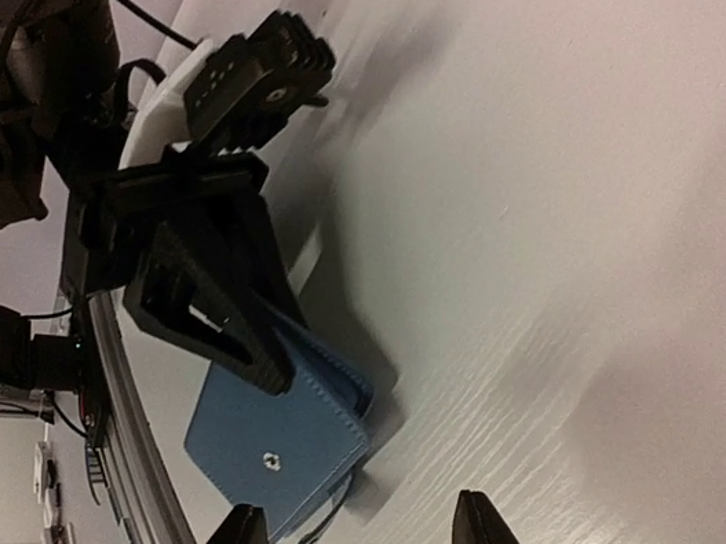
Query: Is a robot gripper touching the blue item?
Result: Yes, it is.
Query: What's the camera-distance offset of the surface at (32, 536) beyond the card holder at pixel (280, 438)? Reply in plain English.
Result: From the camera, the surface at (32, 536) is more distant than the card holder at pixel (280, 438) by 105.3 cm.
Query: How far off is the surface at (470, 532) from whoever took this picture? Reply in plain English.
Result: The camera is separated from the surface at (470, 532) by 7.8 cm.
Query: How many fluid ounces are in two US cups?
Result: 16 fluid ounces
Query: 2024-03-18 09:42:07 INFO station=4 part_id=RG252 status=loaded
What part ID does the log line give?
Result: RG252
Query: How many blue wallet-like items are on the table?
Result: There is one blue wallet-like item.
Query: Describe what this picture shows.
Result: A black robot arm reaches down to a blue wallet-like item with a snap button on a pale tabletop, with the tips of another gripper visible at the bottom edge.
